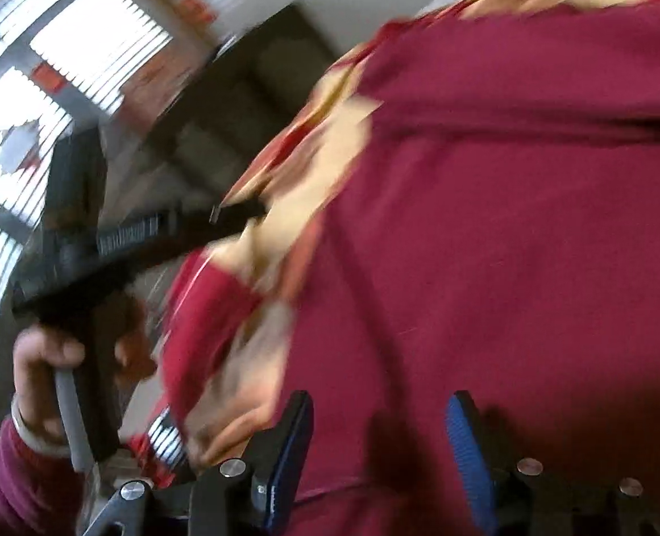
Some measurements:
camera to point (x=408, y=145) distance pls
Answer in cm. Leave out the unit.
28.4
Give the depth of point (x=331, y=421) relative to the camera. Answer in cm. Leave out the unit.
17.9
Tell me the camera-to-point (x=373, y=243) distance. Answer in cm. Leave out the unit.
24.3
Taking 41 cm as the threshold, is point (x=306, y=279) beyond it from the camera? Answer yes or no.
no
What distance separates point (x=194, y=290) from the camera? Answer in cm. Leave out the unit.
37.0
